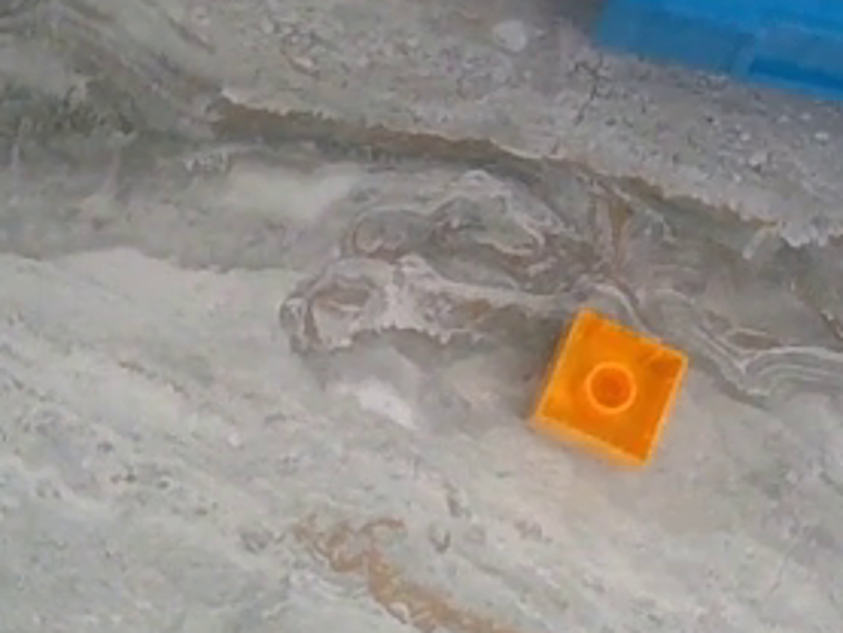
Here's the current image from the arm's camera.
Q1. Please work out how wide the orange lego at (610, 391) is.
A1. It measures about 32 millimeters.

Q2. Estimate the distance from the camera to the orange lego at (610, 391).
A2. That's 314 millimeters.

